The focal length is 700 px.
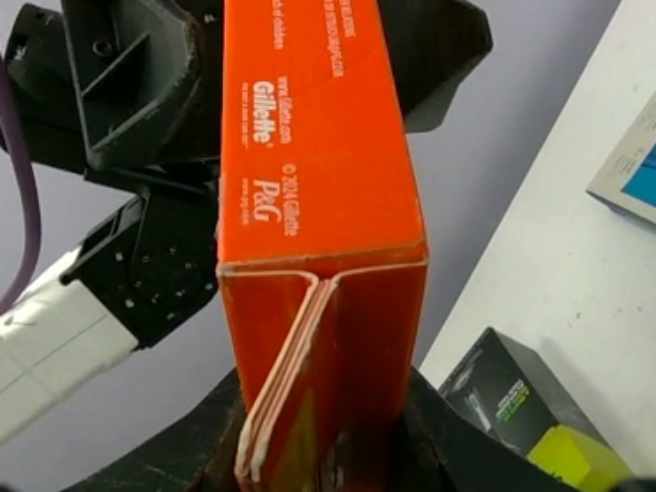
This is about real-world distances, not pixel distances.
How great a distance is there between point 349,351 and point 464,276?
732 millimetres

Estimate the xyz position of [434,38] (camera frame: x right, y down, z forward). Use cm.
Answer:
(3.4, -6.6, 22.5)

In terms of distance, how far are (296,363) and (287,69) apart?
42mm

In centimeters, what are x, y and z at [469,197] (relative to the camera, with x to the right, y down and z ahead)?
(16.1, -5.5, 79.4)

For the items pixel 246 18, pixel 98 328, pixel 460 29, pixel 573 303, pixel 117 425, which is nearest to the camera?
pixel 246 18

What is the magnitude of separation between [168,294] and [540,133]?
58.0 centimetres

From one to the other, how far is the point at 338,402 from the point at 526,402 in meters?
0.435

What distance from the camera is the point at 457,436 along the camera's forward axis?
0.313 feet

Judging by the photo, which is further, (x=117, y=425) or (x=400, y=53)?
(x=117, y=425)

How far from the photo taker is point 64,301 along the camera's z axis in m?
0.349

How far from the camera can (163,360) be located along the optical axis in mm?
723

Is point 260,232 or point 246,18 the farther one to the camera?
point 246,18

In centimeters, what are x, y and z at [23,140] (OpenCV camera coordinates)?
(-14.1, -4.9, 32.4)

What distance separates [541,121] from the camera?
2.642 ft

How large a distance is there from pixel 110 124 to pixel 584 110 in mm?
599

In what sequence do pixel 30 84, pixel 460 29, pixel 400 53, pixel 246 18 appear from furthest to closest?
pixel 30 84 > pixel 400 53 > pixel 460 29 > pixel 246 18

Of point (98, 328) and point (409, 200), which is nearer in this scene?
point (409, 200)

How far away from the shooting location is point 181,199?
1.126 ft

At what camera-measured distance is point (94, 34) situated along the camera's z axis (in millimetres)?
244

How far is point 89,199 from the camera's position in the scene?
68.6cm

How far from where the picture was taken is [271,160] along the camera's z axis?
87 mm

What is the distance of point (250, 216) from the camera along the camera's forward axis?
0.267ft

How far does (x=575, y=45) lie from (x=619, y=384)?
17.79 inches
